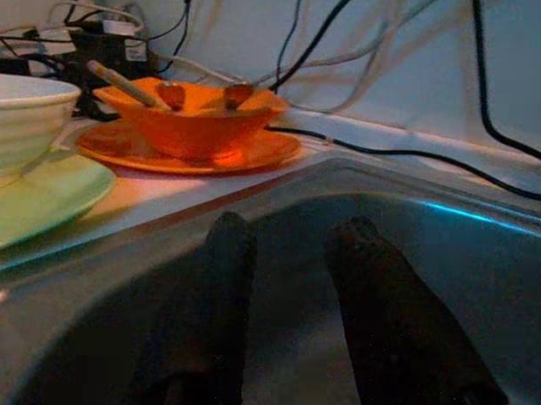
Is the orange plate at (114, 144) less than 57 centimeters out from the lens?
Yes

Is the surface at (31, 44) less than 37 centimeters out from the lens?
No

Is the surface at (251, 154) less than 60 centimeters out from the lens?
Yes

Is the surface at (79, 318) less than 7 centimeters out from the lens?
No

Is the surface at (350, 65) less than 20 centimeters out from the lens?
No

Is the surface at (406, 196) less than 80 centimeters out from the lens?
Yes

